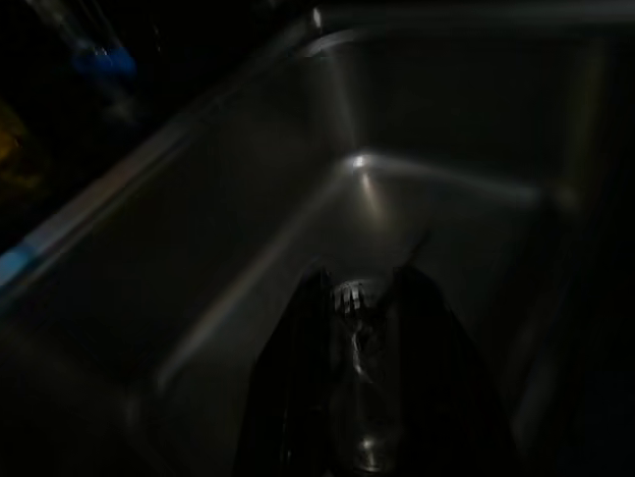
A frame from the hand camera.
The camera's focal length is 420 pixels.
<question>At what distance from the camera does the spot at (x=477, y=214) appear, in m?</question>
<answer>0.481 metres</answer>
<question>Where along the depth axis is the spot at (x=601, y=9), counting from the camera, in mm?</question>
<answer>337 millimetres</answer>
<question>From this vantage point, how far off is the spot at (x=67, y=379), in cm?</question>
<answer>34.3 centimetres</answer>
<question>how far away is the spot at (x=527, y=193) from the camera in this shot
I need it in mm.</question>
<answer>468 millimetres</answer>
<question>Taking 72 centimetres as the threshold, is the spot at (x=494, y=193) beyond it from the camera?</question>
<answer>no</answer>
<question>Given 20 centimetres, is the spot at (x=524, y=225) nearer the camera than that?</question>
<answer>no</answer>
